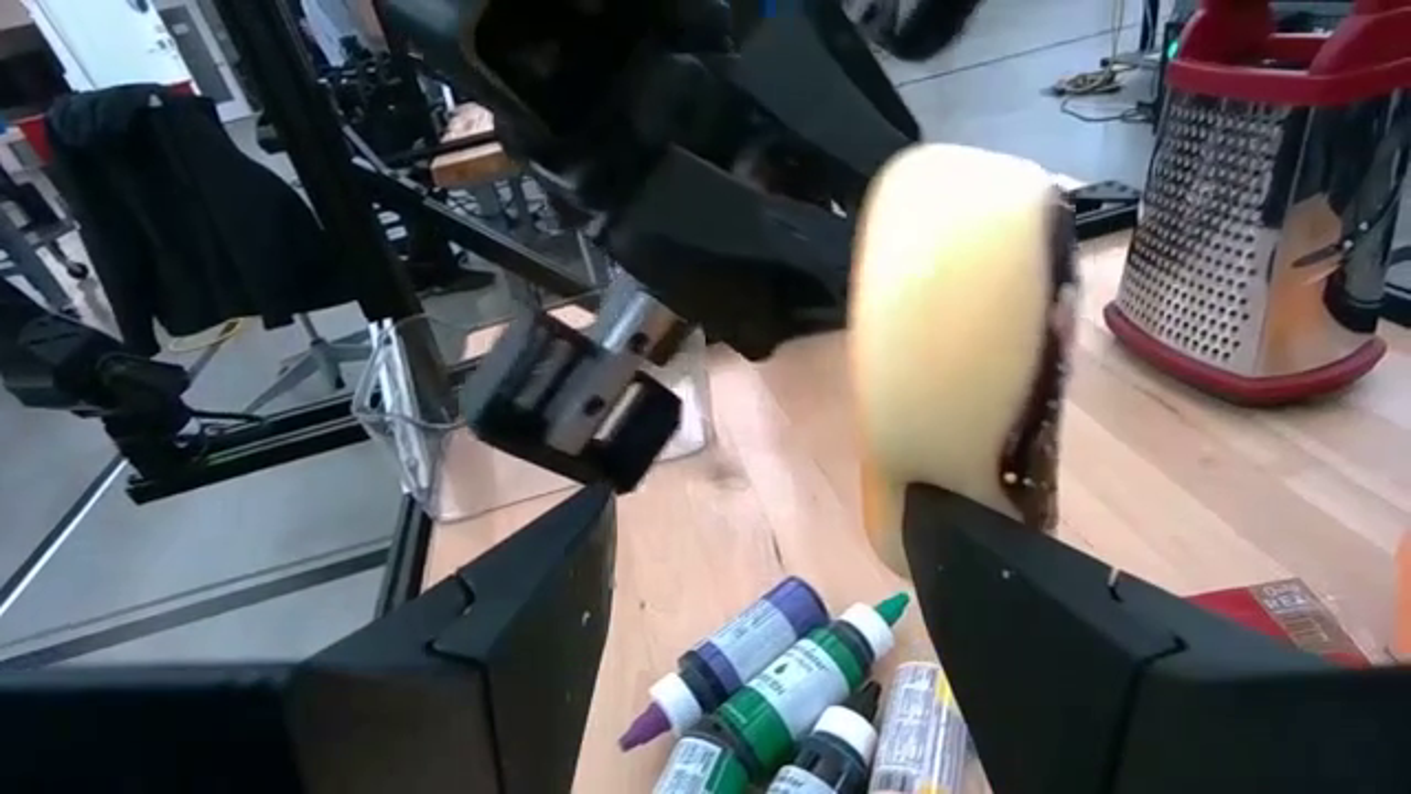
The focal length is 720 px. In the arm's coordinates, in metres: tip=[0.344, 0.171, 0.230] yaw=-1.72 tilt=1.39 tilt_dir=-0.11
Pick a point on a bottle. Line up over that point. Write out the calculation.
Bottle: at (737, 651)
Spot straight below the gripper: below the picture
Offset right in the picture ≈ -0.041 m
Offset up in the picture ≈ 0.147 m
Picture right, in the arm's axes = (cos(yaw), sin(yaw)) = (cos(-1.72), sin(-1.72)) = (-0.149, -0.989)
Picture up, in the arm's axes = (-sin(yaw), cos(yaw)) = (0.989, -0.149)
Move = offset right * picture right + offset up * picture up = -0.041 * (-0.149, -0.989) + 0.147 * (0.989, -0.149) = (0.151, 0.019) m
New position = tip + move = (0.344, 0.171) + (0.151, 0.019) = (0.495, 0.190) m
Distance to move = sqrt(0.151^2 + 0.019^2) = 0.152 m
Lined up before moving (within 0.02 m)? 0.152 >= 0.02, so no
